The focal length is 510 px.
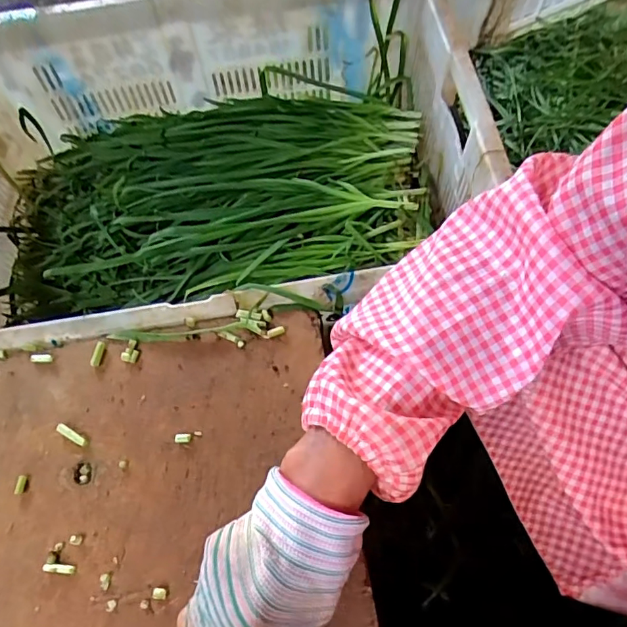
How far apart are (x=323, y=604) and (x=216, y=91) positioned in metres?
0.722

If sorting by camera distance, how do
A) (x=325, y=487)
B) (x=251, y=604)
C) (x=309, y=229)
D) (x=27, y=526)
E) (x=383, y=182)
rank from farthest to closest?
(x=383, y=182) > (x=309, y=229) > (x=27, y=526) > (x=325, y=487) > (x=251, y=604)

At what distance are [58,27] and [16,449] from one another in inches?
21.44

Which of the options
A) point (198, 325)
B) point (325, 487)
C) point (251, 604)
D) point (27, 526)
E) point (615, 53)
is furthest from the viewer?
point (615, 53)

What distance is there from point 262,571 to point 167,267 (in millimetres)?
434

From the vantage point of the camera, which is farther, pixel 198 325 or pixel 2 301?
pixel 2 301

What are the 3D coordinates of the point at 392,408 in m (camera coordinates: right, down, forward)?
(0.047, 0.058, 0.298)

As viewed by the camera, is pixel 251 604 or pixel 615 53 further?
pixel 615 53

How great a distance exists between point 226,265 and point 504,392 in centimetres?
38.2

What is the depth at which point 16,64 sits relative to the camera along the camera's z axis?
72.7cm

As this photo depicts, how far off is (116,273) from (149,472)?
1.062 feet

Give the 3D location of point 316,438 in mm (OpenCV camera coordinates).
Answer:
(2, 78, 307)

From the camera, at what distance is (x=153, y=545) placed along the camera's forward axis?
374mm

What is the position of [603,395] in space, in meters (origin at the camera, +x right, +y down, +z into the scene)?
(0.225, 0.066, 0.386)

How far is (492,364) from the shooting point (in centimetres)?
31.0

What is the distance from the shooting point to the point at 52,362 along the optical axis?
0.461m

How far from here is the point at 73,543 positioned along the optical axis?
14.81 inches

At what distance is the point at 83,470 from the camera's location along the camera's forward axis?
0.409m

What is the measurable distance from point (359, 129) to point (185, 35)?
254 millimetres

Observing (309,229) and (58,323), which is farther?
(309,229)

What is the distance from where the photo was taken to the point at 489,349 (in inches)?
12.26

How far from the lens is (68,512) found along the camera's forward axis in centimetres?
39.0

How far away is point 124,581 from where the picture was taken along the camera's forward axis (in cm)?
36.2
